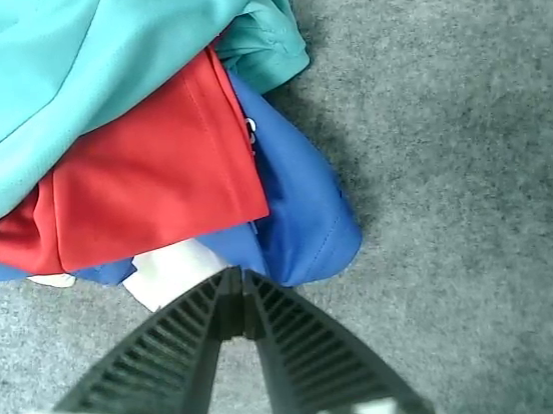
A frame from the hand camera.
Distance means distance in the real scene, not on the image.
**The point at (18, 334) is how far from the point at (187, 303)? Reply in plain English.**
About 27.5cm.

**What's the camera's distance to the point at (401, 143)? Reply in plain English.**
I'd say 26.9cm.

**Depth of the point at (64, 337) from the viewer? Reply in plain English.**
31.7cm from the camera.

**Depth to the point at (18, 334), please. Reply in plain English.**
About 32.5cm from the camera.

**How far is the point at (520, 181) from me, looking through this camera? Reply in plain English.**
I'd say 25.5cm.

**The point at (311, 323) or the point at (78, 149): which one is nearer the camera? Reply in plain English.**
Looks like the point at (311, 323).

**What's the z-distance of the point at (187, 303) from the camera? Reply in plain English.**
Depth: 11.4cm.

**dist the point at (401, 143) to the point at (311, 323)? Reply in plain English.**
About 18.8cm.

